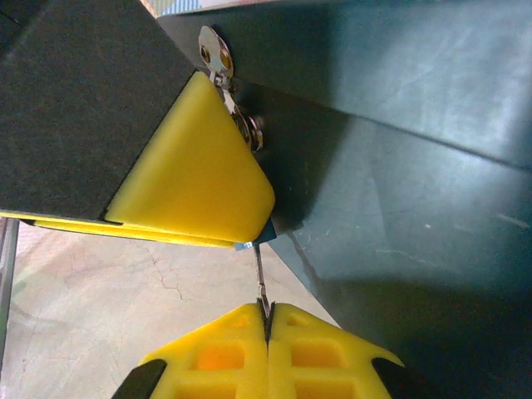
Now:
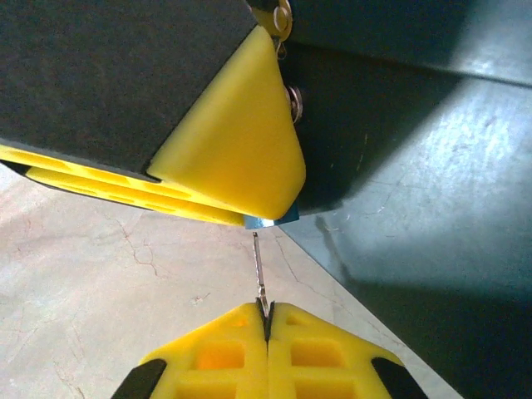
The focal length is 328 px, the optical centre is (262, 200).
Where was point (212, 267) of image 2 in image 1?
[231, 287]
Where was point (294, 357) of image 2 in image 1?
on the gripper
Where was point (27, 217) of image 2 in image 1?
[72, 251]
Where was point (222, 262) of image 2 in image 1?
[240, 282]
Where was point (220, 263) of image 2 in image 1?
[238, 283]
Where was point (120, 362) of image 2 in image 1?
hidden
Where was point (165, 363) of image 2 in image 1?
on the gripper
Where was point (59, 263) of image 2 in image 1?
[99, 293]
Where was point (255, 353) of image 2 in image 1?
on the gripper
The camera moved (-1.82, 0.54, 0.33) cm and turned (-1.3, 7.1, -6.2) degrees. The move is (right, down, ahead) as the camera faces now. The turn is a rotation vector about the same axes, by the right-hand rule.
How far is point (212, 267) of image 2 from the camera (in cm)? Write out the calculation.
Match in image 1: (231, 287)
Lens distortion: small
Corrected for the turn = (231, 287) rotated by (1.3, -7.1, 6.2) degrees = (181, 275)
Parallax in x = 181 - 212 = -31 px
Pixels from centre = 181 - 262 = -81 px
Depth = (focal length × move right - pixels from centre × move ahead) / parallax = (328 × (-1.82) - (-81) × 0.33) / (-31) = (-596.96 - (-26.73)) / (-31) = -570.23 / (-31) = 18.4 cm
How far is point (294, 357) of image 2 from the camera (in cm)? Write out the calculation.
Match in image 1: it moves with the camera, so can't triangulate
Depth by eye ≈ 7.2 cm
